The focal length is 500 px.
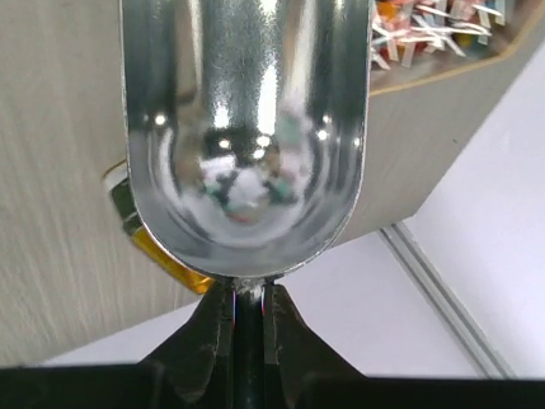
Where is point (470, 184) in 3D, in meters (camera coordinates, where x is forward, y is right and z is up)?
(0.685, 0.270, 0.027)

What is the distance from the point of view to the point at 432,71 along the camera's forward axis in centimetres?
39.2

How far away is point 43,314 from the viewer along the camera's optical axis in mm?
477

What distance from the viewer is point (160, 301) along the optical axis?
593 millimetres

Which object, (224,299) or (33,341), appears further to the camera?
(33,341)

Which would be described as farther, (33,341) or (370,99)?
(33,341)

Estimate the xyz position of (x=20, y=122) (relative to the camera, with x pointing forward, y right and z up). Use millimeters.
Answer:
(287, -147, 48)

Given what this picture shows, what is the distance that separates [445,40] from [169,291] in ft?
1.287

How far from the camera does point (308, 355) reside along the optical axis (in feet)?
0.268

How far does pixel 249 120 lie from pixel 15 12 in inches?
6.66

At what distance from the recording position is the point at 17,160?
1.009ft

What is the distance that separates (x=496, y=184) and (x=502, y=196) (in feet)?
0.055

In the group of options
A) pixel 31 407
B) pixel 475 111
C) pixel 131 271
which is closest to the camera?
pixel 31 407

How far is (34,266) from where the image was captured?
15.97 inches

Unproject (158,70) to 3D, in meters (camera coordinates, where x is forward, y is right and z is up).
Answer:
(0.130, -0.030, 0.035)

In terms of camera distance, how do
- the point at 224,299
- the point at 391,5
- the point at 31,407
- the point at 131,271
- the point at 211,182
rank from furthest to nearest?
1. the point at 131,271
2. the point at 391,5
3. the point at 211,182
4. the point at 224,299
5. the point at 31,407

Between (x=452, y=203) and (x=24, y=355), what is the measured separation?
0.587 m

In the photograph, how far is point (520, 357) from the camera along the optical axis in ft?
2.274

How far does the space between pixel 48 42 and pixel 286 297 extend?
0.696 feet

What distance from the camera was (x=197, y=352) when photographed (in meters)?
0.082

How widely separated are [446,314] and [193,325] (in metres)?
0.729

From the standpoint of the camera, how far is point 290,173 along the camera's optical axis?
135 millimetres

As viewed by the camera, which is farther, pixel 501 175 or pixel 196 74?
pixel 501 175
